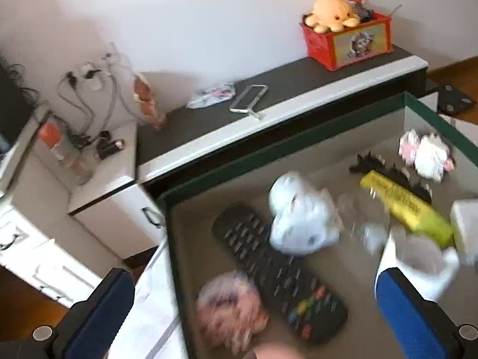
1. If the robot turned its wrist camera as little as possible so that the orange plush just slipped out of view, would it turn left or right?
Left.
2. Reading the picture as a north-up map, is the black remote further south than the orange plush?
Yes.
